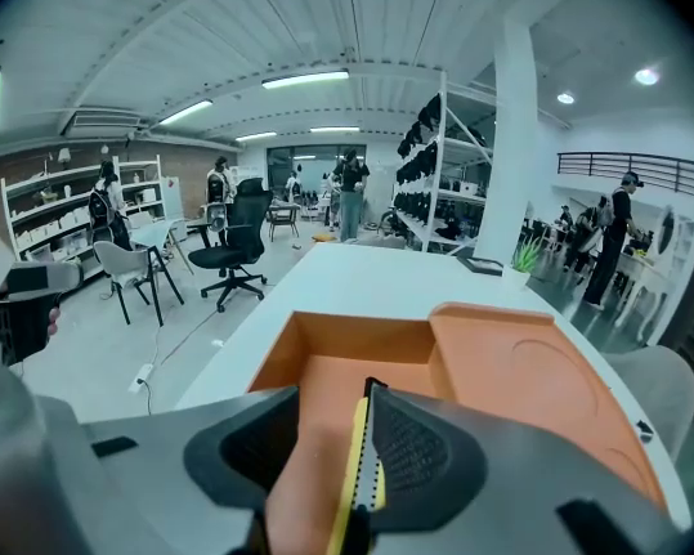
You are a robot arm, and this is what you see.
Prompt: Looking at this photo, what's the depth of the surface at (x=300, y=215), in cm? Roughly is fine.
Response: 569

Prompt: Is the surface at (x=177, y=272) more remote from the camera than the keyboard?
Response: can't see any keyboard

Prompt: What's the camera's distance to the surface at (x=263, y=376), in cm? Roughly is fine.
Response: 12

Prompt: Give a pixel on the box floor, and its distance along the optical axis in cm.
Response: (x=343, y=377), 18 centimeters

